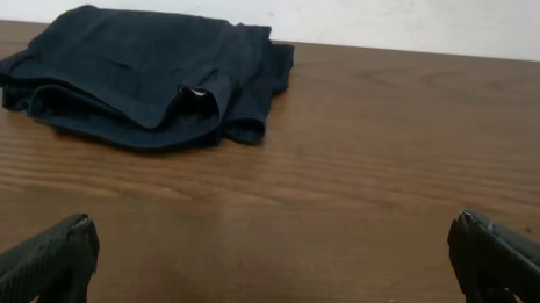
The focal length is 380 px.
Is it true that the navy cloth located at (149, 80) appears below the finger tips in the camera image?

no

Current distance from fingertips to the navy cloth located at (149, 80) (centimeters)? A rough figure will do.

35

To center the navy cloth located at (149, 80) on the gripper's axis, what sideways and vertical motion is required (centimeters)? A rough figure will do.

14 to the left / 9 down

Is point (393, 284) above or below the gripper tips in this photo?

below

